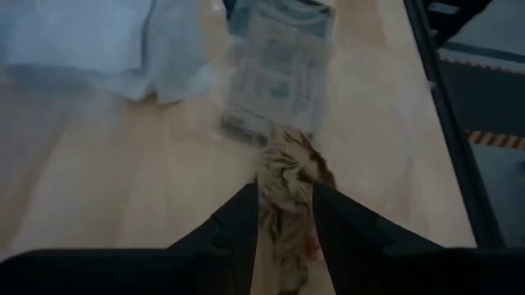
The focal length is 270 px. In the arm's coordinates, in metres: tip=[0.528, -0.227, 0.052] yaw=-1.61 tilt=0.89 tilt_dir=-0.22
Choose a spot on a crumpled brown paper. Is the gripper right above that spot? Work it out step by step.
Crumpled brown paper: pixel (286, 175)
Going straight down, the gripper lands at: (275, 212)
Error right in the picture ≈ 0.004 m
Error up in the picture ≈ 0.018 m
Picture right, in the arm's axes = (cos(yaw), sin(yaw)) = (cos(-1.61), sin(-1.61)) = (-0.039, -0.999)
Picture up, in the arm's axes = (-sin(yaw), cos(yaw)) = (0.999, -0.039)
Move = error right * picture right + error up * picture up = 0.004 * (-0.039, -0.999) + 0.018 * (0.999, -0.039) = (0.018, -0.005) m
Target = tip + move = (0.528, -0.227) + (0.018, -0.005) = (0.546, -0.232) m
Distance to move = sqrt(0.018^2 + (-0.005)^2) = 0.019 m
Lined up (within 0.02 m)? 0.019 < 0.02, so yes
